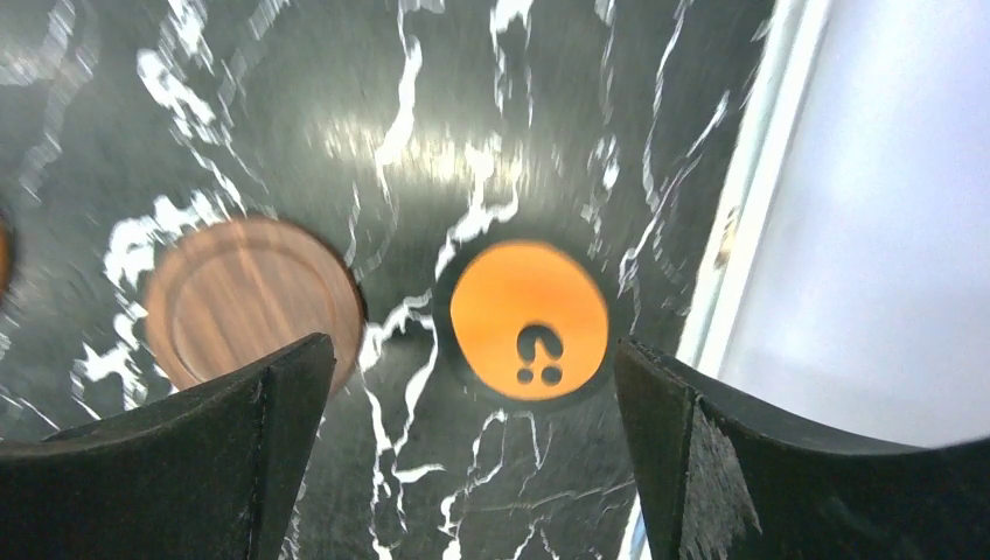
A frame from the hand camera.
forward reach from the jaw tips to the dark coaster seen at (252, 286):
5.6 centimetres
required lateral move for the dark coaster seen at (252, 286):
Left
